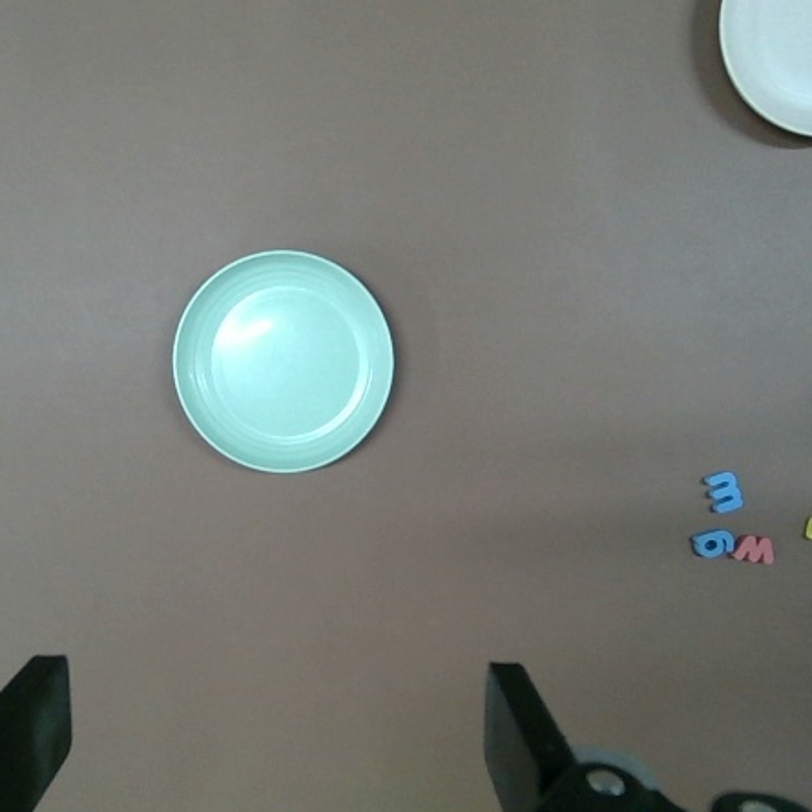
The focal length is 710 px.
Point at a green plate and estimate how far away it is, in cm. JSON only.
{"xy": [283, 362], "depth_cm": 65.8}
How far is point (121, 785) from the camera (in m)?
0.717
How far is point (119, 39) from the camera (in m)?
0.639
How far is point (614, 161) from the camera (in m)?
0.633
